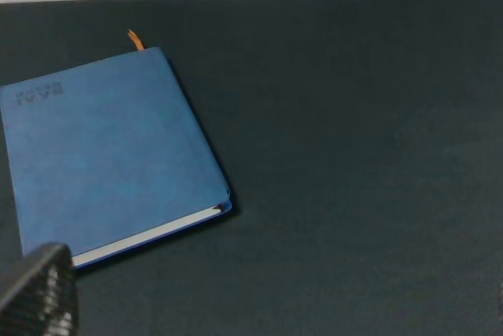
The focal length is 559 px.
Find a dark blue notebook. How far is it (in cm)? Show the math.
Position in the image: (104, 155)
Endpoints: (12, 184), (194, 116)
Apparent span = √((194 - 12)² + (184 - 116)²) = 194 px
True span ≈ 15.4 cm
Depth = focal length · true span / apparent span = 559 · 15.4 / 194 = 44.4 cm
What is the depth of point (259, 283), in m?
0.403
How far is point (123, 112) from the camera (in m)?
0.494
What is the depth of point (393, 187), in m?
0.462
